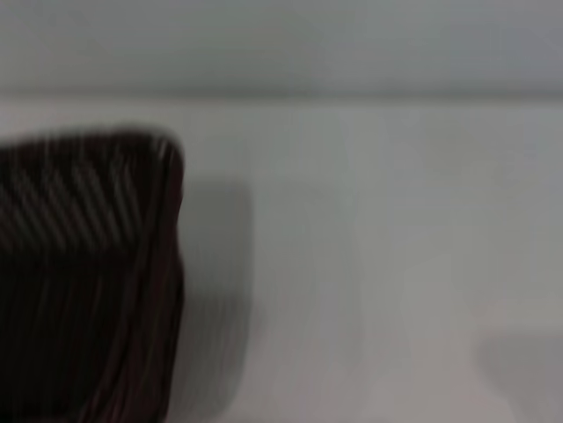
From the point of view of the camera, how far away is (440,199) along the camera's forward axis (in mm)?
400

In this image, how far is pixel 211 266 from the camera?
391 millimetres

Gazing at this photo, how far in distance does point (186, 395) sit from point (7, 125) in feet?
1.220

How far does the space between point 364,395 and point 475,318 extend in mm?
86

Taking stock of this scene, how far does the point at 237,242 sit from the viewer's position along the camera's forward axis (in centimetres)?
40.1

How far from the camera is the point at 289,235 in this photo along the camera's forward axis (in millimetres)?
397

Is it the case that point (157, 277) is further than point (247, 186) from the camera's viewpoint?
No

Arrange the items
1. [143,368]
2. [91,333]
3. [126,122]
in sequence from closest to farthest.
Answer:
[143,368], [91,333], [126,122]

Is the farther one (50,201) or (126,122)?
(126,122)

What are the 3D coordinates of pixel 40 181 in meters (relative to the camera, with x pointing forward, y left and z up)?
(0.364, 0.168, 0.021)

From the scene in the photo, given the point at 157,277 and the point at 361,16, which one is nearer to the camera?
the point at 157,277

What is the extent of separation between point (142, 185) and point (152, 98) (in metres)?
0.221

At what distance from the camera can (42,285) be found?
39.1cm

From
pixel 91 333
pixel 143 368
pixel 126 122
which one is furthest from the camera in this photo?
pixel 126 122

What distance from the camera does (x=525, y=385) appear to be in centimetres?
31.0

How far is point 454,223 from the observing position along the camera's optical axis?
38.4 cm

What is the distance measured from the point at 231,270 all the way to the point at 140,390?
13.7 cm

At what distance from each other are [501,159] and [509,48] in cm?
9.8

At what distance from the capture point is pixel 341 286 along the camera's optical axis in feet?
1.186

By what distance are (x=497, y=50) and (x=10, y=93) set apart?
0.482 meters

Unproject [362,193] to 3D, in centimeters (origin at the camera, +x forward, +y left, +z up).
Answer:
(41.6, -5.9, 1.5)

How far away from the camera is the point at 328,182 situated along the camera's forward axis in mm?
427

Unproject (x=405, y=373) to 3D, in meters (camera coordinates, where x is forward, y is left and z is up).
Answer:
(0.321, -0.071, -0.096)
